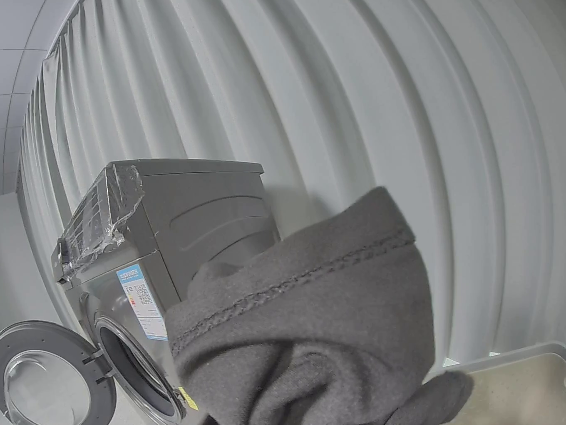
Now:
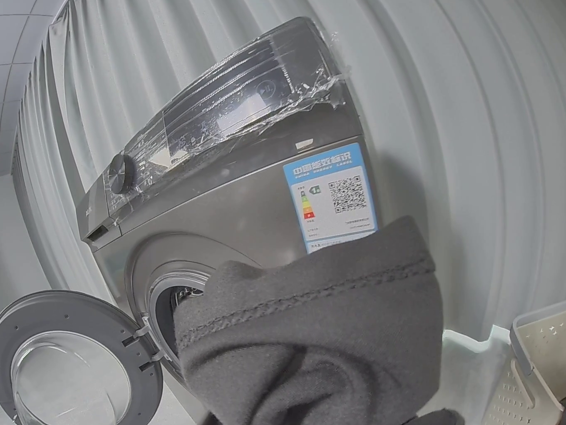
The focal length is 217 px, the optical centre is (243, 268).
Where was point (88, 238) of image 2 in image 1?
[58, 282]
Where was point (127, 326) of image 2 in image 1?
[86, 349]
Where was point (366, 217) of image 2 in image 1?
[155, 312]
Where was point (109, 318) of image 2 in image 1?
[72, 342]
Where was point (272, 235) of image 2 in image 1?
[126, 311]
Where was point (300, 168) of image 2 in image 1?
[122, 277]
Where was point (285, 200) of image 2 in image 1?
[123, 293]
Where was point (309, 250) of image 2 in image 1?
[141, 324]
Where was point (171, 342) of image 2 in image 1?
[117, 364]
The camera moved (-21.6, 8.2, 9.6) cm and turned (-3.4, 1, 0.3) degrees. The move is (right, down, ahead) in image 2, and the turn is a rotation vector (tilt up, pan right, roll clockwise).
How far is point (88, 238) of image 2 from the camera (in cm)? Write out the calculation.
Same point in image 1: (58, 282)
Lens distortion: too large to triangulate
Depth ≈ 44.0 cm
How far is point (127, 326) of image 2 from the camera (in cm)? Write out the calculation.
Same point in image 1: (86, 349)
Lens distortion: too large to triangulate
Depth ≈ 44.6 cm
